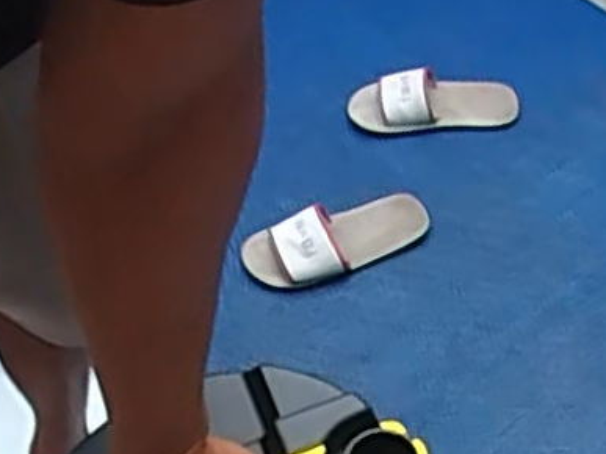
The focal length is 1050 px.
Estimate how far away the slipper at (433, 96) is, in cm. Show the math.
Edge pixels: (345, 108), (518, 98)
Physical size parallel to the image plane ≈ 26.4 cm
Apparent size = sqrt((518 - 345)^2 + (108 - 98)^2) = 173 px
Distance = focal length * physical size / apparent size = 1050 * 26.4 / 173 = 160.2 cm
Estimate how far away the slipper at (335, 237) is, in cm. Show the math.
Edge pixels: (243, 268), (425, 209)
Physical size parallel to the image plane ≈ 26.0 cm
Apparent size = sqrt((425 - 243)^2 + (268 - 209)^2) = 191 px
Distance = focal length * physical size / apparent size = 1050 * 26.0 / 191 = 142.9 cm
